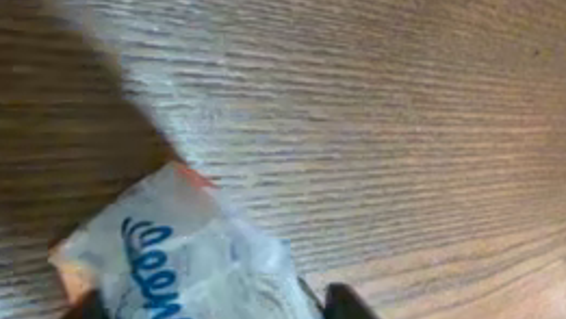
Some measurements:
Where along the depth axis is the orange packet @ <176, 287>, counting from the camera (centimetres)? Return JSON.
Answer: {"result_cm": 8}
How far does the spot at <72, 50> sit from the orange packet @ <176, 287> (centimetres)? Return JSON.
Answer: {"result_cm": 3}
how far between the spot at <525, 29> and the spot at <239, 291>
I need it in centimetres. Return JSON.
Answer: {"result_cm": 12}
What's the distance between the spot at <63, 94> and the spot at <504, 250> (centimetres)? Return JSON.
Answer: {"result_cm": 20}
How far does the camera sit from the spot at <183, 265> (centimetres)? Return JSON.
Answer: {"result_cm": 9}
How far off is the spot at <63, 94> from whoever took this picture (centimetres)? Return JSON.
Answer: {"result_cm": 9}
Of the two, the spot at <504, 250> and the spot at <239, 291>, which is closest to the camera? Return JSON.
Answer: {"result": "spot at <239, 291>"}
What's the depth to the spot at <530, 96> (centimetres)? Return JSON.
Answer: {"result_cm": 20}
